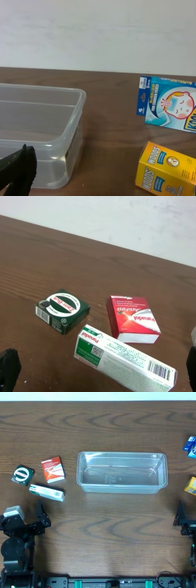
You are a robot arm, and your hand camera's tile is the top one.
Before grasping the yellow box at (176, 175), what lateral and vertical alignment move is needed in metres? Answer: right by 0.065 m, down by 0.104 m
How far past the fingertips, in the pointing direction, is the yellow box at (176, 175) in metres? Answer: about 0.083 m
